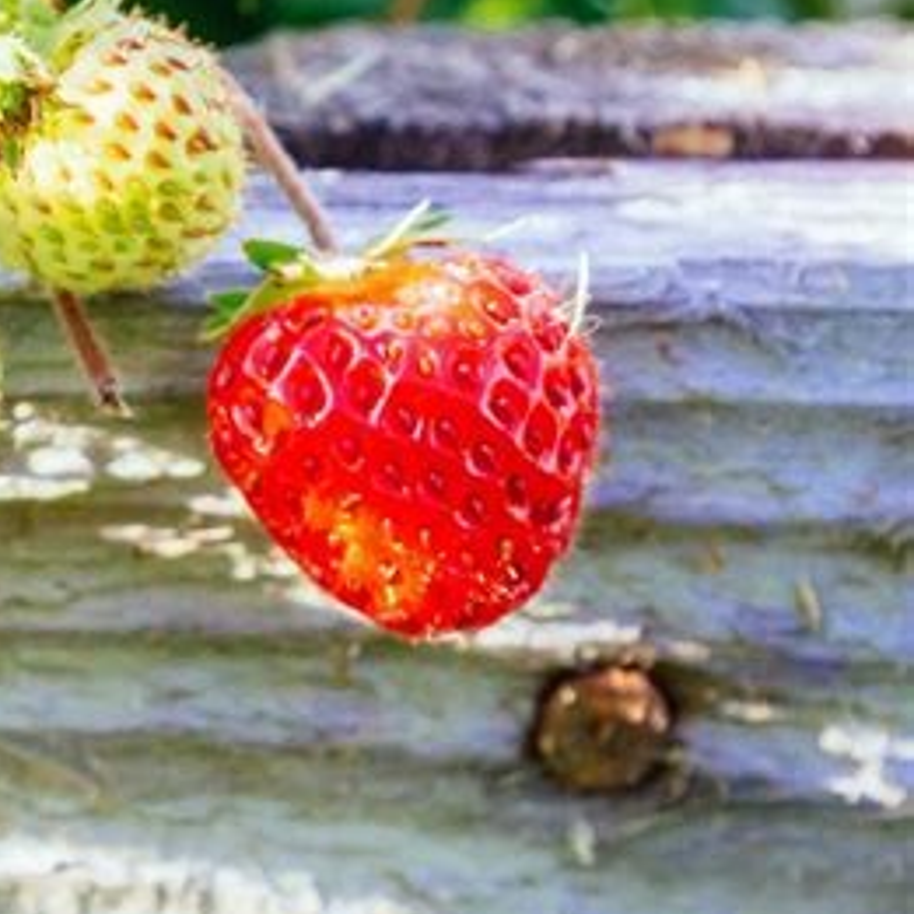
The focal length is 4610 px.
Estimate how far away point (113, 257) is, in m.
0.338
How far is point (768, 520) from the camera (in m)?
0.363
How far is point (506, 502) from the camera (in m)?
0.332
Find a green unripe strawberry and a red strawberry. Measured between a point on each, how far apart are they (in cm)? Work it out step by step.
Green unripe strawberry: pixel (117, 159), depth ≈ 33.2 cm
Red strawberry: pixel (411, 428), depth ≈ 33.4 cm
Offset across the image ≈ 2.9 cm
Depth offset = 33.4 - 33.2 = 0.2 cm
Distance = √(offset across the image² + depth offset²) = √(2.9² + 0.2²) = 2.9 cm
